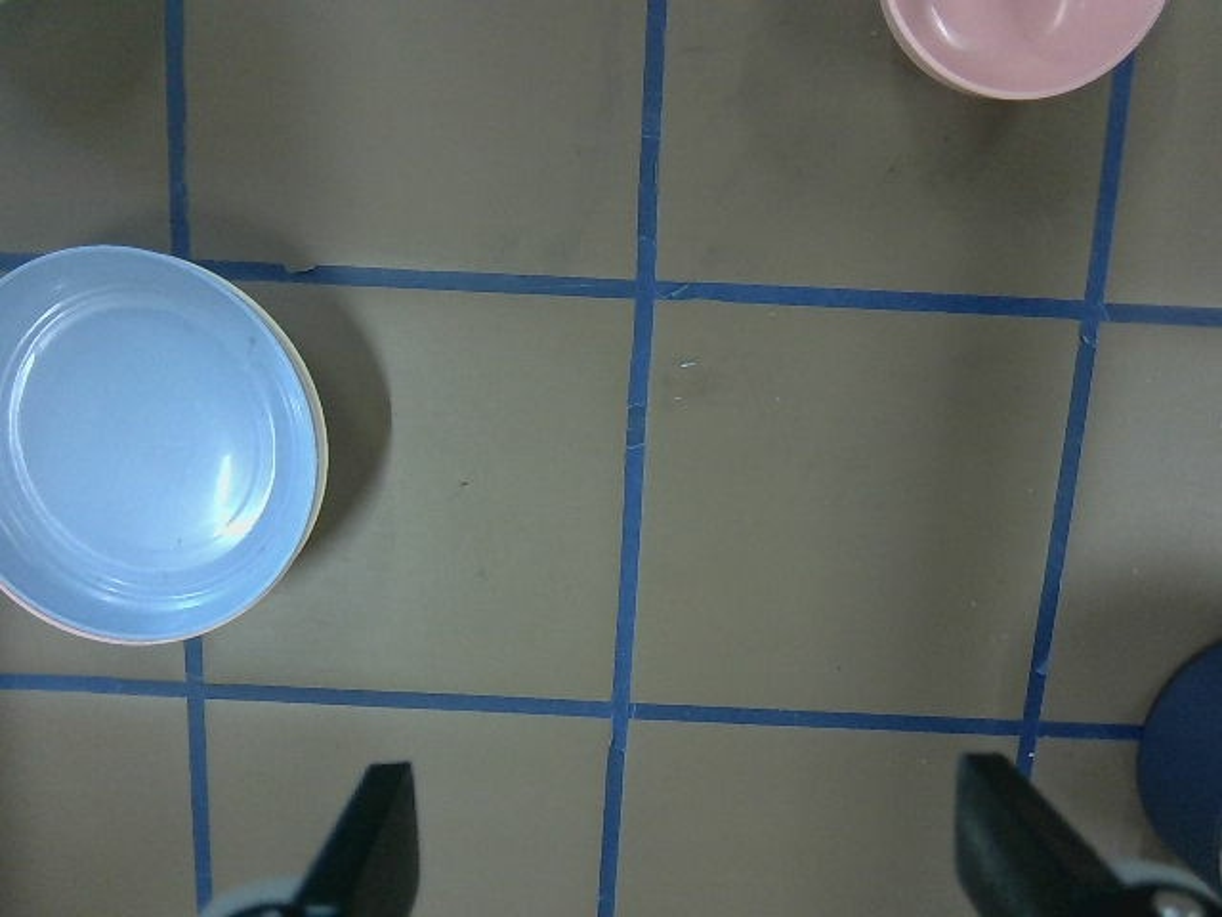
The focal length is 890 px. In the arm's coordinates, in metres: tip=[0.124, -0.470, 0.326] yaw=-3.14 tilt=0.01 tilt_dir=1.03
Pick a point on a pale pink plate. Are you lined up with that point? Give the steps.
Pale pink plate: at (1003, 48)
Where the gripper would land: (641, 492)
Offset right in the image ≈ 0.183 m
Offset up in the image ≈ 0.222 m
Image right, in the arm's axes = (cos(yaw), sin(yaw)) = (cos(-3.14), sin(-3.14)) = (-1.000, -0.002)
Image up, in the arm's axes = (-sin(yaw), cos(yaw)) = (0.002, -1.000)
Move = offset right × image right + offset up × image up = 0.183 × (-1.000, -0.002) + 0.222 × (0.002, -1.000) = (-0.183, -0.222) m
Goal = tip + move = (0.124, -0.470) + (-0.183, -0.222) = (-0.059, -0.692) m
Distance to move = √((-0.183)² + (-0.222)²) = 0.288 m
Lined up (within 0.02 m)? 0.288 ≥ 0.02, so no
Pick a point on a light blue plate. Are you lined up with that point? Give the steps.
Light blue plate: at (163, 459)
Where the gripper would land: (641, 492)
Offset right in the image ≈ -0.258 m
Offset up in the image ≈ 0.025 m
Image right, in the arm's axes = (cos(yaw), sin(yaw)) = (cos(-3.14), sin(-3.14)) = (-1.000, -0.002)
Image up, in the arm's axes = (-sin(yaw), cos(yaw)) = (0.002, -1.000)
Move = offset right × image right + offset up × image up = -0.258 × (-1.000, -0.002) + 0.025 × (0.002, -1.000) = (0.258, -0.024) m
Goal = tip + move = (0.124, -0.470) + (0.258, -0.024) = (0.382, -0.494) m
Distance to move = √(0.258² + (-0.024)²) = 0.259 m
Lined up (within 0.02 m)? 0.259 ≥ 0.02, so no
